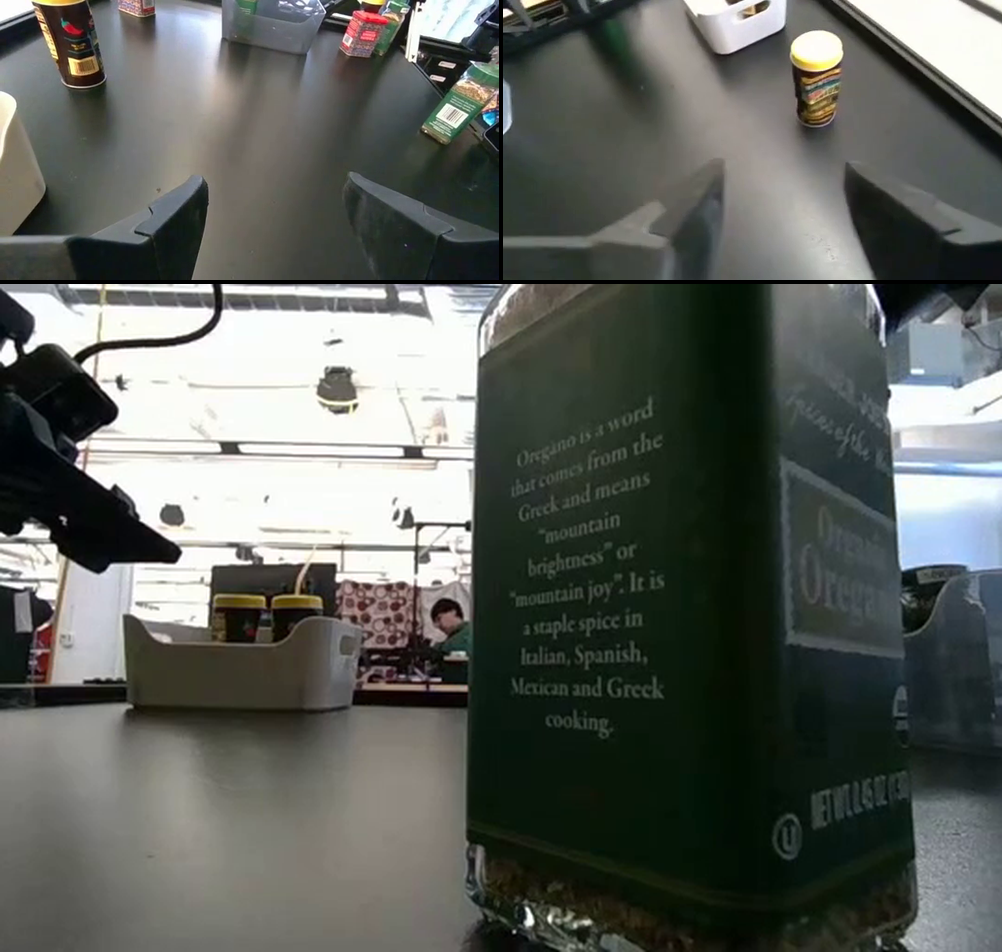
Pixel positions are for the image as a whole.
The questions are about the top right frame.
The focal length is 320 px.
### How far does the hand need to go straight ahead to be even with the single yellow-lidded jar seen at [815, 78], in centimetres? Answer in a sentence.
The approach-axis offset between the TCP and the single yellow-lidded jar seen at [815, 78] is 22.5 centimetres.

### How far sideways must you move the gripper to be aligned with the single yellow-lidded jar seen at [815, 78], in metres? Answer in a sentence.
The sideways correction needed to align the end effector with the single yellow-lidded jar seen at [815, 78] is 0.049 metres right.

